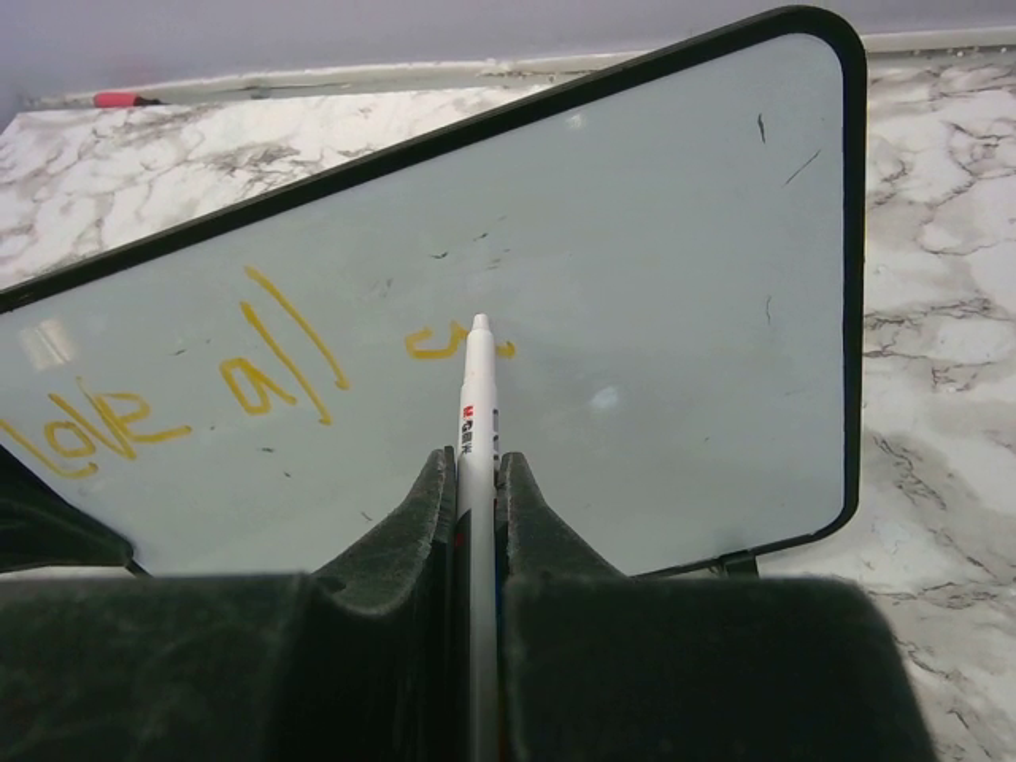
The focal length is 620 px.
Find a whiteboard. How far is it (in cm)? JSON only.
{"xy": [230, 388], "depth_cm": 20.1}
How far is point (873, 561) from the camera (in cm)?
27.7
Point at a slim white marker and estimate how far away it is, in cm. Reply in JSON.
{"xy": [478, 405], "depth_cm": 15.9}
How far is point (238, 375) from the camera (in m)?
0.198
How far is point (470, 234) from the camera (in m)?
0.175
